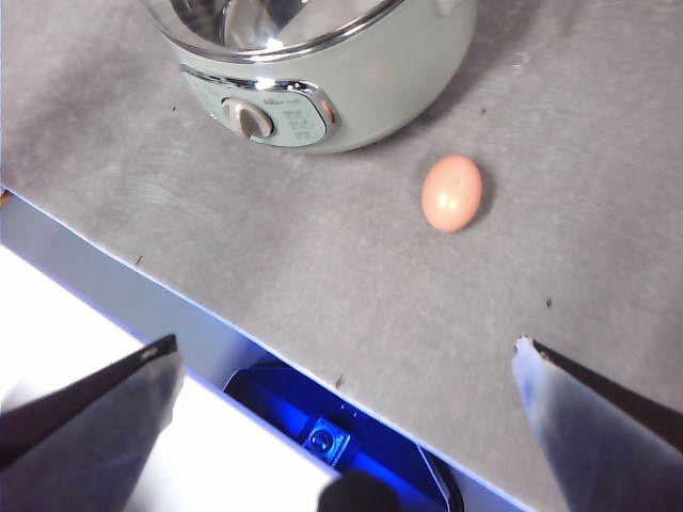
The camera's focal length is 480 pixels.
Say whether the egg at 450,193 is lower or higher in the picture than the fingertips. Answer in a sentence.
The egg at 450,193 is higher in the picture.

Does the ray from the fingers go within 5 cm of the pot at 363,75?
no

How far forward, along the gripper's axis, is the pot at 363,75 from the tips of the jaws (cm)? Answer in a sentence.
In the pointing direction, the distance still to close between the jaws and the pot at 363,75 is 22.3 cm.

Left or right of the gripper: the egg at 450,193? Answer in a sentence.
With the gripper as reference, the egg at 450,193 sits to the right.

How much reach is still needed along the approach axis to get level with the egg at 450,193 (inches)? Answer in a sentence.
The egg at 450,193 lies ahead of the gripper tips, along the gripper axis, by 8.8 in.

